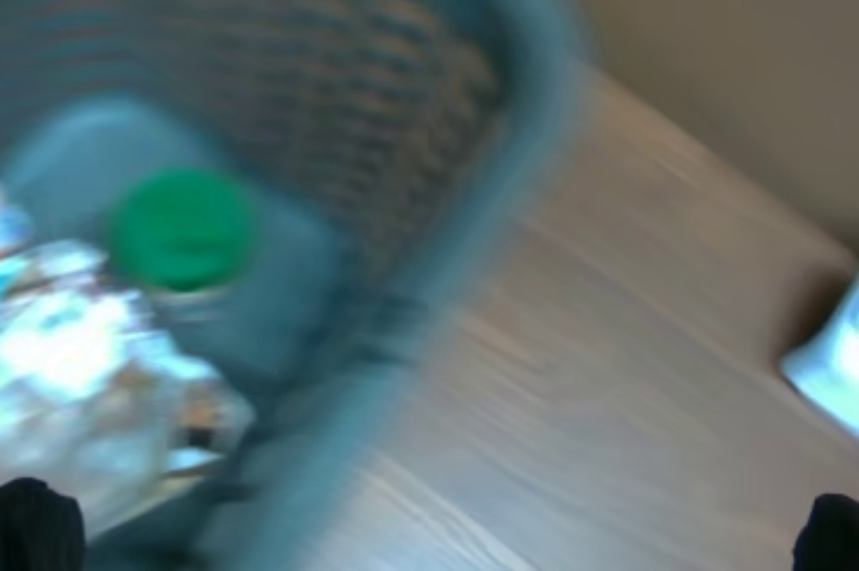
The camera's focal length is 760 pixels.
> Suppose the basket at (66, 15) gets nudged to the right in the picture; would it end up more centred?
yes
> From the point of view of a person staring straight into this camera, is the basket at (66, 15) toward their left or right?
right
